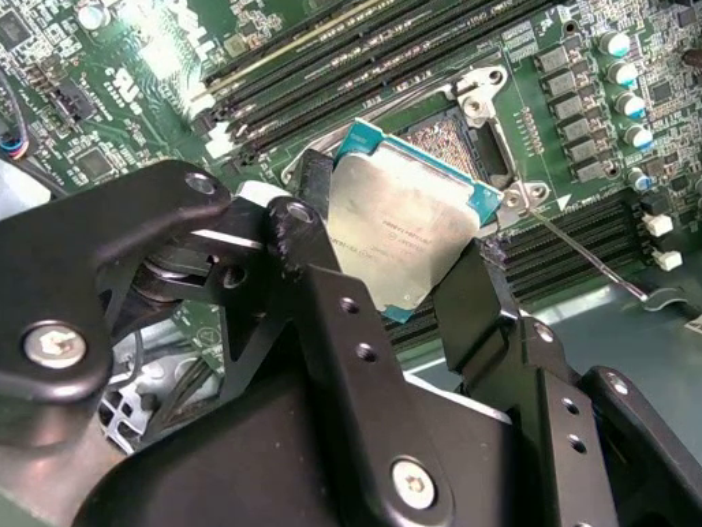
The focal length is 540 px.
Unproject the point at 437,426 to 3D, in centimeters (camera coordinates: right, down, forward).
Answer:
(1.3, 2.5, 8.4)

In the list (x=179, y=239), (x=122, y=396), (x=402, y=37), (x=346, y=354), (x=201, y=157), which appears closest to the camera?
(x=346, y=354)

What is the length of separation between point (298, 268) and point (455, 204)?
58mm

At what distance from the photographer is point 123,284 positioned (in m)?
0.09

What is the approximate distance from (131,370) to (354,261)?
21.6 cm

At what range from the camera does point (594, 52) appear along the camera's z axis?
207 millimetres

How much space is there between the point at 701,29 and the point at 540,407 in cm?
18.8

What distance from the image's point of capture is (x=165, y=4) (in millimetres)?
201

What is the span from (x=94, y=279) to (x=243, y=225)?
1.67 inches

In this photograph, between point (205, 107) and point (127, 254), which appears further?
point (205, 107)

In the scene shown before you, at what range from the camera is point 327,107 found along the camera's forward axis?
0.22m

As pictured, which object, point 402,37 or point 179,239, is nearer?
point 179,239

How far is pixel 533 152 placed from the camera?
22.8 centimetres

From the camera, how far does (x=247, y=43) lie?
0.683 feet

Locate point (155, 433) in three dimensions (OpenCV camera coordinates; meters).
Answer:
(-0.115, 0.100, 0.320)

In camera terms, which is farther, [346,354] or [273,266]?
[273,266]

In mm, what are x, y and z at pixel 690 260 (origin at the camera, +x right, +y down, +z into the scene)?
(160, -2, 252)

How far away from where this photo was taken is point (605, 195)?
239 mm

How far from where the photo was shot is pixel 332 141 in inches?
8.87

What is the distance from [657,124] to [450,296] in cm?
14.3

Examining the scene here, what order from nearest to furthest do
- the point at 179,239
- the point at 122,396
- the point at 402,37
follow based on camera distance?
the point at 179,239, the point at 402,37, the point at 122,396

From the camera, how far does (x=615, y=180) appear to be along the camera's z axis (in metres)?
0.23

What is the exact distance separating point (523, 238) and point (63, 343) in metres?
0.22
